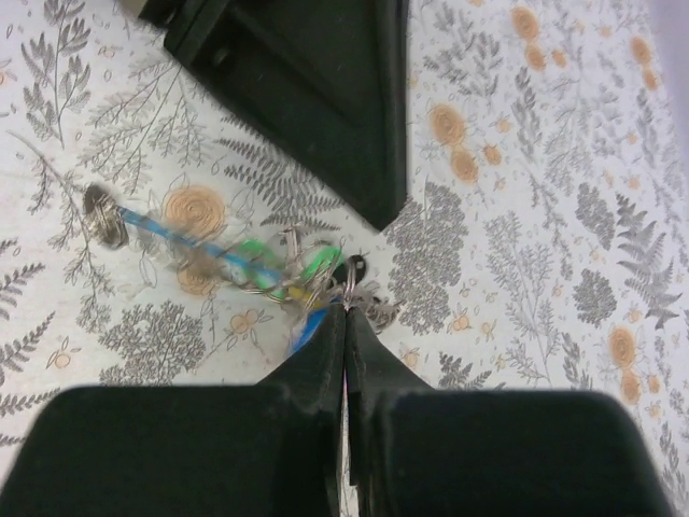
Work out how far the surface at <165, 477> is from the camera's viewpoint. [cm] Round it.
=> About 3 cm.
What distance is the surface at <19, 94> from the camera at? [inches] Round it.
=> About 10 in.
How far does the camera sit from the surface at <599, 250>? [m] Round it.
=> About 0.44 m.
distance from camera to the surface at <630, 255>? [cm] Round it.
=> About 46 cm.
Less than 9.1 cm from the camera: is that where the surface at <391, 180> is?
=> No.
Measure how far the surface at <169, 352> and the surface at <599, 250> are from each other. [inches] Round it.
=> About 16 in.
